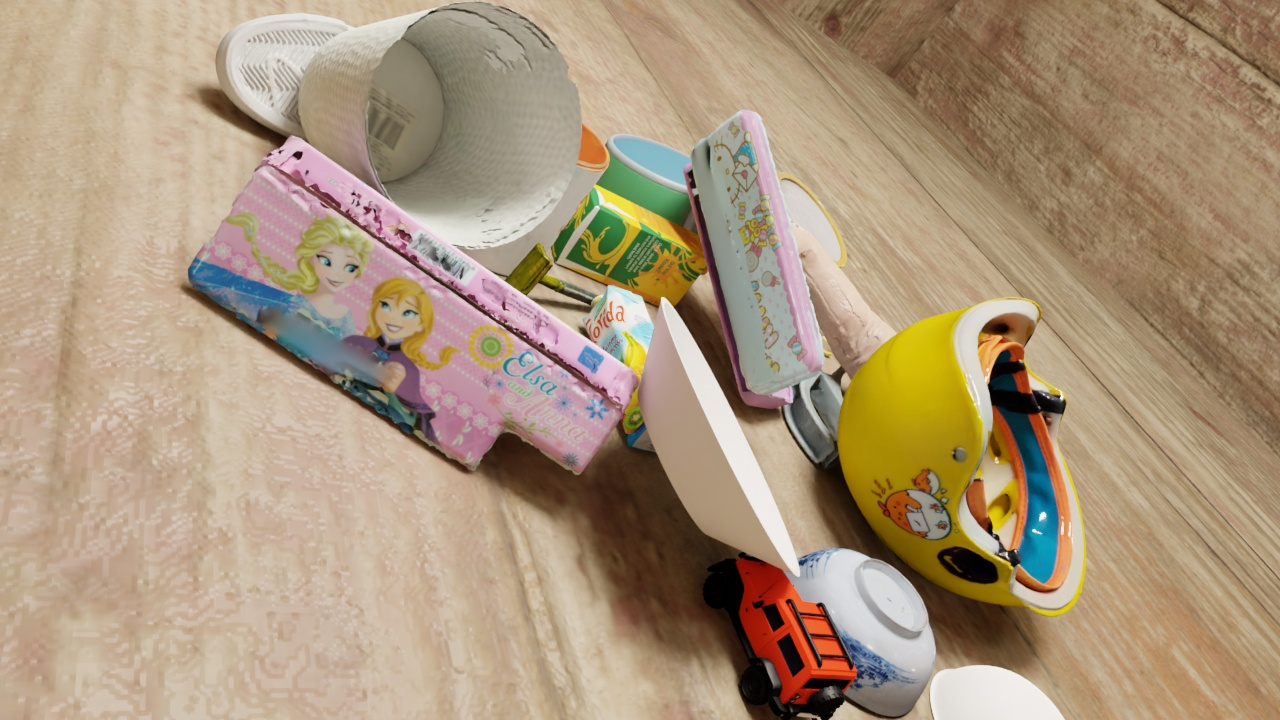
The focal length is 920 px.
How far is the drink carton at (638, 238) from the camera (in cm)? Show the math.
Edge pixels: (569, 221), (694, 281)
True span ≈ 11.4 cm
Apparent span = √((694 - 569)² + (281 - 221)²) = 139 px
Distance = focal length × true span / apparent span = 920 × 11.4 / 139 = 75.5 cm
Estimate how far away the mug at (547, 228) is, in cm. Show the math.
Edge pixels: (604, 145), (486, 268)
True span ≈ 12.3 cm
Apparent span = √((604 - 486)² + (268 - 145)²) = 170 px
Distance = focal length × true span / apparent span = 920 × 12.3 / 170 = 66.6 cm
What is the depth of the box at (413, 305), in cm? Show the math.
Edge pixels: (234, 200), (598, 450)
True span ≈ 23.7 cm
Apparent span = √((598 - 234)² + (450 - 200)²) = 442 px
Distance = focal length × true span / apparent span = 920 × 23.7 / 442 = 49.3 cm
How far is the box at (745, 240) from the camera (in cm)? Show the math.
Edge pixels: (718, 127), (790, 402)
True span ≈ 22.4 cm
Apparent span = √((790 - 718)² + (402 - 127)²) = 284 px
Distance = focal length × true span / apparent span = 920 × 22.4 / 284 = 72.6 cm
